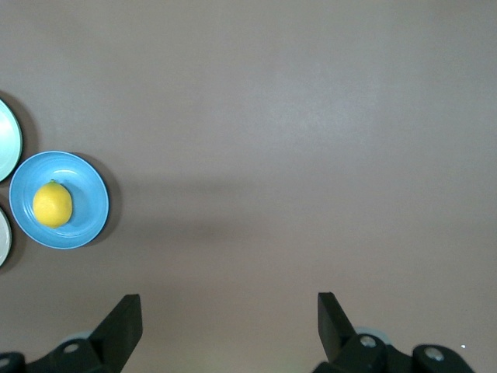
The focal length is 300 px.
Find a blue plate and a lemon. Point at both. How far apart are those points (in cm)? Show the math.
Blue plate: pixel (70, 170), depth: about 59.8 cm
Lemon: pixel (52, 201), depth: about 55.5 cm
Difference across the image: about 6.1 cm
Depth difference = 59.8 - 55.5 = 4.3 cm
Distance = sqrt(difference across the image^2 + depth difference^2) = sqrt(6.1^2 + 4.3^2) = 7.5 cm
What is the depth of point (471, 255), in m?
0.61
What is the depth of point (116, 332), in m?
0.12
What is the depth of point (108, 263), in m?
0.64
